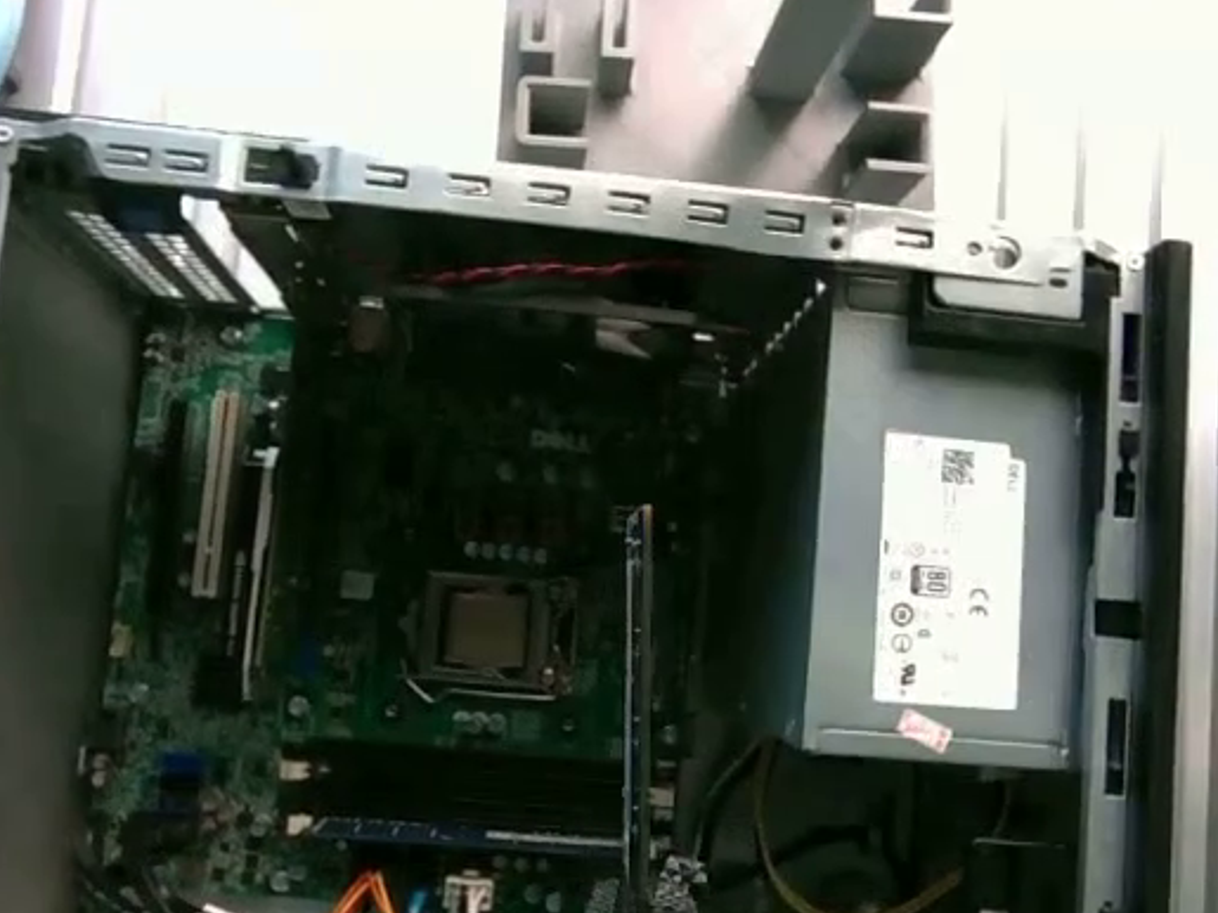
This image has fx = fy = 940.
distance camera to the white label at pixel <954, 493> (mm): 273
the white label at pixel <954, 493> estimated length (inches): 3
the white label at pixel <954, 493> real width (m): 0.04
